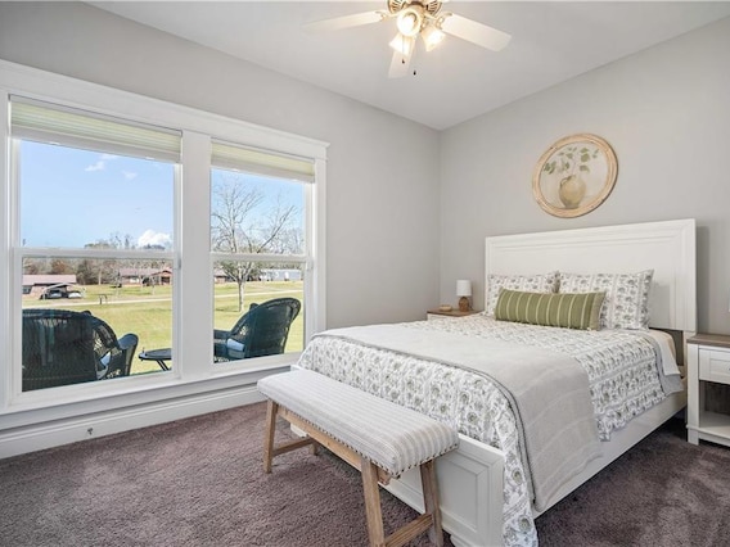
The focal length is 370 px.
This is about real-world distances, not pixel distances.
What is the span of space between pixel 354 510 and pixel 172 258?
2.16 metres

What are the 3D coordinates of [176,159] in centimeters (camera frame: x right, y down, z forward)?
(-141, -85, 284)

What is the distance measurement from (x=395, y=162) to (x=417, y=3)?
2139mm

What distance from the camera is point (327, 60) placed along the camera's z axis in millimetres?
3086

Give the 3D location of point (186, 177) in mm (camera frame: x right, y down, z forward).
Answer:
(-1339, -723, 2855)

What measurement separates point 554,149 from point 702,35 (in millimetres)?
1202

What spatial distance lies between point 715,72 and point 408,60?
2258 millimetres

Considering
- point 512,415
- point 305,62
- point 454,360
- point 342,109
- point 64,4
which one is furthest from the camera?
point 342,109

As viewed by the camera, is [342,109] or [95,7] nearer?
[95,7]

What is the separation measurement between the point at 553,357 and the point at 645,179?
2.14m

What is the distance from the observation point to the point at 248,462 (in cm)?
215

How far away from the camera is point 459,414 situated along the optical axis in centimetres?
149

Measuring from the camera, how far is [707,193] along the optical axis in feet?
8.41

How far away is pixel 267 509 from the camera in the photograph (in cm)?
173

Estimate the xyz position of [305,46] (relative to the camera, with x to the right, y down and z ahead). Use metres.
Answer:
(-0.46, -1.77, 2.91)

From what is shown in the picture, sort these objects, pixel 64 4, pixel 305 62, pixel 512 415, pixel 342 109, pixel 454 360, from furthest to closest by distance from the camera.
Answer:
pixel 342 109
pixel 305 62
pixel 64 4
pixel 454 360
pixel 512 415

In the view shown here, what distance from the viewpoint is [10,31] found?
2.28 m

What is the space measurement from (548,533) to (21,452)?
2908mm

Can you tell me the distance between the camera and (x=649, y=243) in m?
2.75

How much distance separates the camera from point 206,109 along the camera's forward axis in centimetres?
295

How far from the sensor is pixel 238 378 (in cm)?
308

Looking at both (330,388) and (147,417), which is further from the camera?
(147,417)

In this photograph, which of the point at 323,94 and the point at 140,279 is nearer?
the point at 140,279
